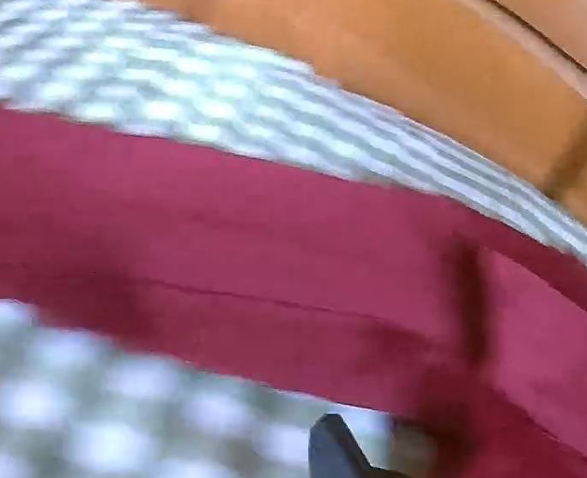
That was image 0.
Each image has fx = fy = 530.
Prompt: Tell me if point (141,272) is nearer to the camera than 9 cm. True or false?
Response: False.

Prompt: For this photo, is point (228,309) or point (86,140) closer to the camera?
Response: Point (228,309).

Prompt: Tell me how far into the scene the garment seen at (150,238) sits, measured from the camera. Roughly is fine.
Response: 20 cm.

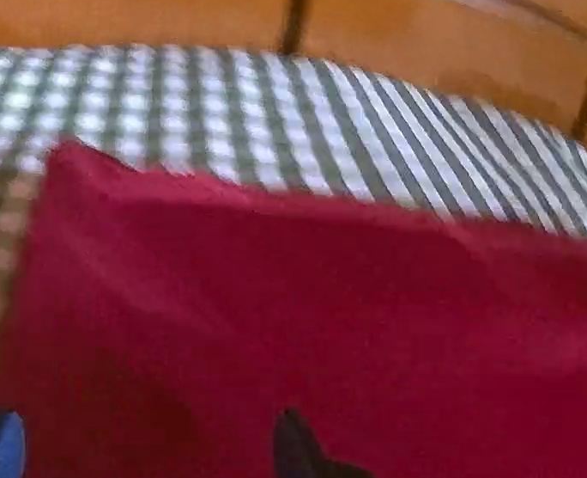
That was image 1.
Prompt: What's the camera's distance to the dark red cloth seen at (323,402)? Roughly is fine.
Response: 19 cm.

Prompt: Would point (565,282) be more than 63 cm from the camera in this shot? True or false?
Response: False.

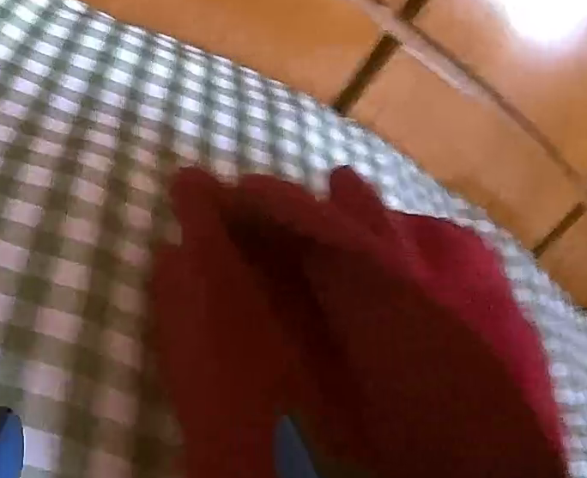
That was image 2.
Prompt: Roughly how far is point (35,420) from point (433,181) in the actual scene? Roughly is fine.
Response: 50 cm.

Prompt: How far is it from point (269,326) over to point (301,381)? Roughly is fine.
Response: 3 cm.

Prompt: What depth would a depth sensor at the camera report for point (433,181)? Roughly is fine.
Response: 57 cm.

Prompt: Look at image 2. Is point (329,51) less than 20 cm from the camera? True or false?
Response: False.

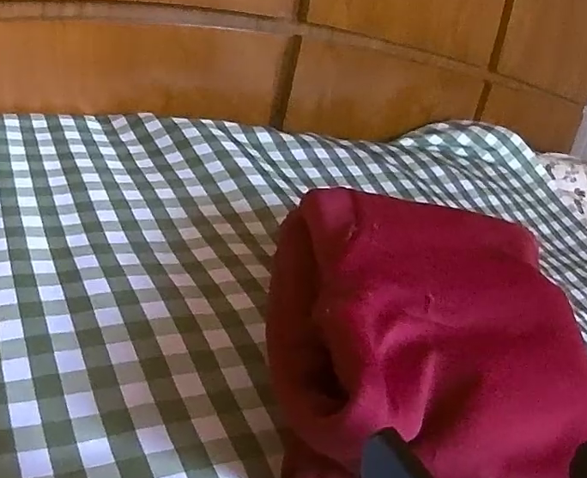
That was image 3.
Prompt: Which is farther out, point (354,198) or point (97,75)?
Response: Point (97,75).

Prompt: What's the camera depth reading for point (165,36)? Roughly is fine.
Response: 54 cm.

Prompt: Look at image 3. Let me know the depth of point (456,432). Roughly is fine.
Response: 21 cm.

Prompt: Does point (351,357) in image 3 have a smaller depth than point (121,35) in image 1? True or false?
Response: True.

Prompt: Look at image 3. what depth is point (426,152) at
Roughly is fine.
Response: 70 cm.

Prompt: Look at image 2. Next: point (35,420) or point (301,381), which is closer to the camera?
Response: Point (35,420).

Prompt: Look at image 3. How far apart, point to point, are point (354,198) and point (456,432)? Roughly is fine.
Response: 17 cm.

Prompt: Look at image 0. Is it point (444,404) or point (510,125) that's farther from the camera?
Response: Point (510,125).

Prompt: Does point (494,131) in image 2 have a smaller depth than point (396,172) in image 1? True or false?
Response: False.

